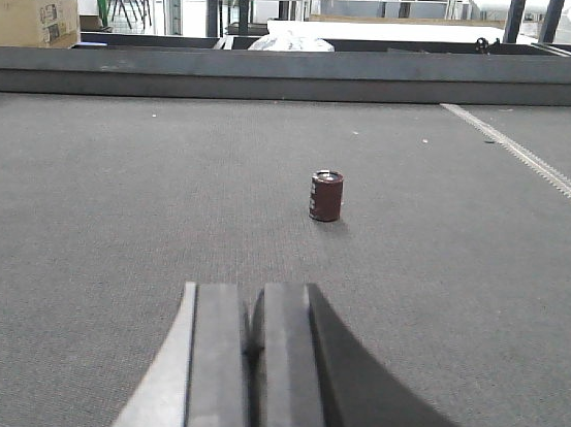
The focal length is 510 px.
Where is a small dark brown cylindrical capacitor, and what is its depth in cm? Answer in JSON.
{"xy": [327, 196], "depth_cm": 48.6}
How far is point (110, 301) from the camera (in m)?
0.38
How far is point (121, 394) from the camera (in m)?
0.30
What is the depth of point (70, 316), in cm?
36.1
